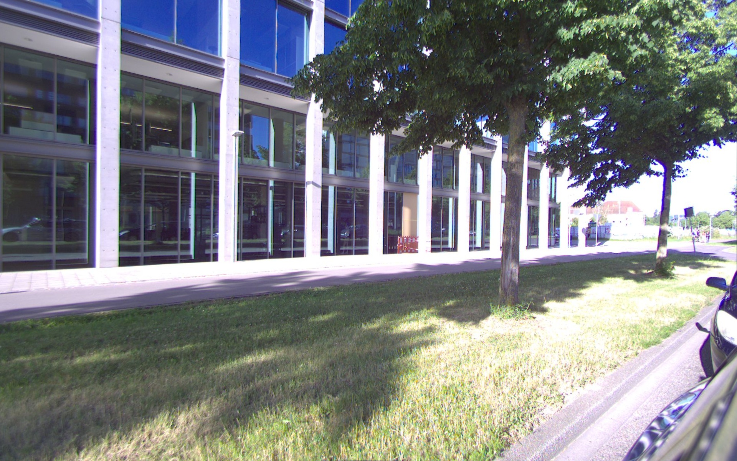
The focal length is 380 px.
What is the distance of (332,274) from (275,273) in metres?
1.65

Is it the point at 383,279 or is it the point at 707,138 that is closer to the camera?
the point at 383,279

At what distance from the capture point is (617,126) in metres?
11.4

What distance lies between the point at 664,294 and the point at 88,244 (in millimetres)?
17590

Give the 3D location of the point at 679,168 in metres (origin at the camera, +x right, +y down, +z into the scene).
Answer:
(10.90, -1.92, 13.15)

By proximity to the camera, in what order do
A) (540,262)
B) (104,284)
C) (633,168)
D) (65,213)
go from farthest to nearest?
(540,262) > (633,168) > (65,213) > (104,284)

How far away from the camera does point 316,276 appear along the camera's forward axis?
11004 mm

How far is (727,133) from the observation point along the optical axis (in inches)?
511

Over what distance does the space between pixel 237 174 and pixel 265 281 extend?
5.81m

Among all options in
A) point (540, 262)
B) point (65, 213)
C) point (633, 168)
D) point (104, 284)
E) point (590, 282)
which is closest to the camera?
point (104, 284)

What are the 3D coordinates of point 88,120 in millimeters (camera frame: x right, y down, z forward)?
(-9277, -3421, 12874)

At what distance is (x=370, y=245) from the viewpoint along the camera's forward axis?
19.0 metres

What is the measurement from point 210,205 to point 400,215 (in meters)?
10.9

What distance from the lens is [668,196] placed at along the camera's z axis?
12915 millimetres

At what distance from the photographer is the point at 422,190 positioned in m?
21.4

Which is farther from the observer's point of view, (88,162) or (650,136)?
(88,162)

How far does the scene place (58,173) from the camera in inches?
487

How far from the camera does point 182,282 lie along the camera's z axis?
9.30 metres

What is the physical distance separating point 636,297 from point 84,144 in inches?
641

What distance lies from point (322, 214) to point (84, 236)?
28.0 ft

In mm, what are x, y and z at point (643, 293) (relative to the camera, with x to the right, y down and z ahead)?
(6180, 1427, 8399)

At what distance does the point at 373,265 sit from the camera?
1386cm

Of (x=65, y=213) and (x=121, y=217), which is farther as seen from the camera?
(x=121, y=217)
